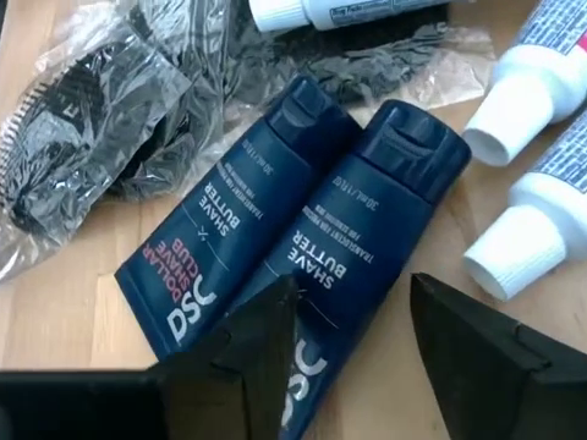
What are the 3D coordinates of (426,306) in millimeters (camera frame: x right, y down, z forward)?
(31, 20, 91)

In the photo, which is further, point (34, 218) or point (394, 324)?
point (34, 218)

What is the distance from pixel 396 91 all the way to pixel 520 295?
0.246 feet

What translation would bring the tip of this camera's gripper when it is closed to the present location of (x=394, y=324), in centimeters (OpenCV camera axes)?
(1.3, 1.1, 0.3)

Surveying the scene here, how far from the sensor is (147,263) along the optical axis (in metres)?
0.127

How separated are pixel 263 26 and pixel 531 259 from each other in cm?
11.1

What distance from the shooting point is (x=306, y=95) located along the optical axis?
0.360 feet

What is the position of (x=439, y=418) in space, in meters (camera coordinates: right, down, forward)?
(0.038, 0.052, 0.100)

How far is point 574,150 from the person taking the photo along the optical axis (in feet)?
0.295

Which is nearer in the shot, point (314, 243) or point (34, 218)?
point (314, 243)

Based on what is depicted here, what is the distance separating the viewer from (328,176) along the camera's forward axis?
11.1 centimetres

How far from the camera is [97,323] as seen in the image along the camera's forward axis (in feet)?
0.506

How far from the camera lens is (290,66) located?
0.143 meters

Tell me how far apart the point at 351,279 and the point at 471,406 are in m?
0.040

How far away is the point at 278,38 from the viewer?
145 mm

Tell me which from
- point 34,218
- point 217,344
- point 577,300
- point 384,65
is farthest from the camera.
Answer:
point 34,218

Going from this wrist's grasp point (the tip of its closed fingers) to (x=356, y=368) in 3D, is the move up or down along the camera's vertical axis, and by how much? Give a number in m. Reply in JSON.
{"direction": "down", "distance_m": 0.023}

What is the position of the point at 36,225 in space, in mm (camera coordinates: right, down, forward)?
(-105, 2, 166)

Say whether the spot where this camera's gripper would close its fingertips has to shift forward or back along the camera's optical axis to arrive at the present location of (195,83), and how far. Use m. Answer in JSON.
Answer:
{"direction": "forward", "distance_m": 0.038}

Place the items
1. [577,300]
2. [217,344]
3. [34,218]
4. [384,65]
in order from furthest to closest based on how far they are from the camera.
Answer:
1. [34,218]
2. [384,65]
3. [577,300]
4. [217,344]

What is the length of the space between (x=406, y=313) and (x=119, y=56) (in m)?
0.145

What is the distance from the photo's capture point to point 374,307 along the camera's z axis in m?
0.103

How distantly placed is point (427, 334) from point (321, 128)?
6.0cm

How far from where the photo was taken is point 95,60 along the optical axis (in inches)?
6.52

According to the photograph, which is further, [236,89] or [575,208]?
[236,89]

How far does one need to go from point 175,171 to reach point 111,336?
0.215 ft

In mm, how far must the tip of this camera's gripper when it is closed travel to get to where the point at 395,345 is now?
20
